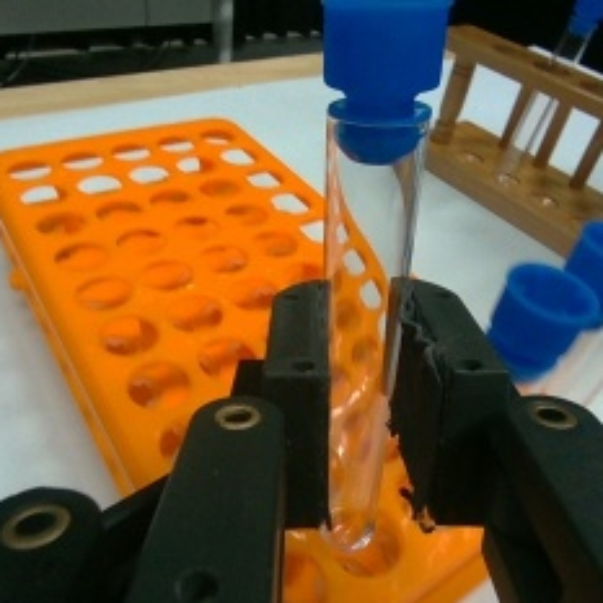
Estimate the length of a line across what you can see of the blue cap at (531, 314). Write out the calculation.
Physical size ≈ 1.5 cm
Endpoints: (506, 290), (568, 348)
Apparent size = √((568 - 506)² + (348 - 290)²) = 85 px
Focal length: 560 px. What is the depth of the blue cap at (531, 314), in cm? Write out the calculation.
Depth = focal length × physical size / apparent size = 560 × 1.5 / 85 = 9.9 cm
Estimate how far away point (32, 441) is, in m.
0.197
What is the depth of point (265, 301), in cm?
20.0
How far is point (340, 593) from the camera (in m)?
0.126
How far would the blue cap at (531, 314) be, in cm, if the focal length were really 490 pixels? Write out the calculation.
Depth = focal length × physical size / apparent size = 490 × 1.5 / 85 = 8.6 cm
